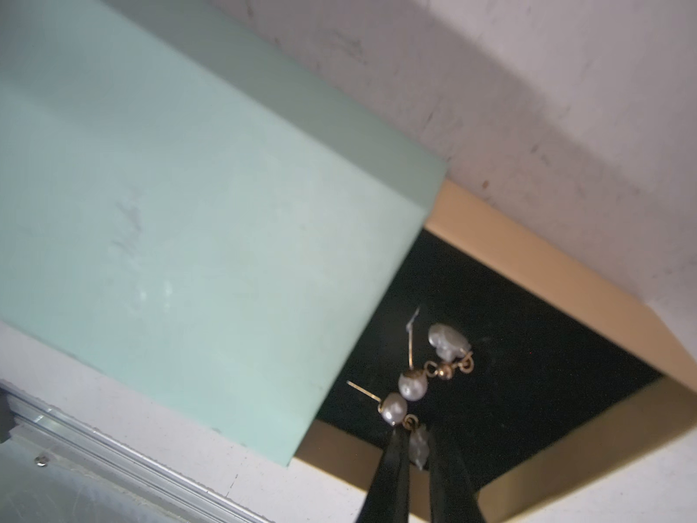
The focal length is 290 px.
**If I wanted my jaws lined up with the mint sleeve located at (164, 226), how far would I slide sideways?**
left: 5.0 centimetres

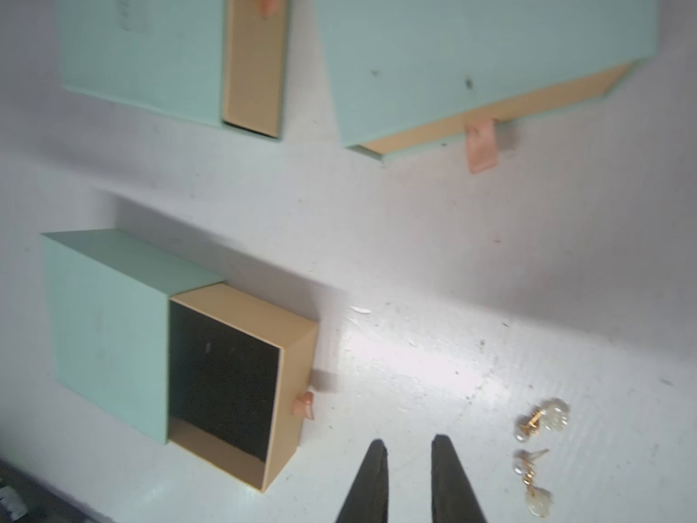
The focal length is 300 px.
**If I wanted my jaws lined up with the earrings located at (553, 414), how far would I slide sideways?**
right: 7.4 centimetres

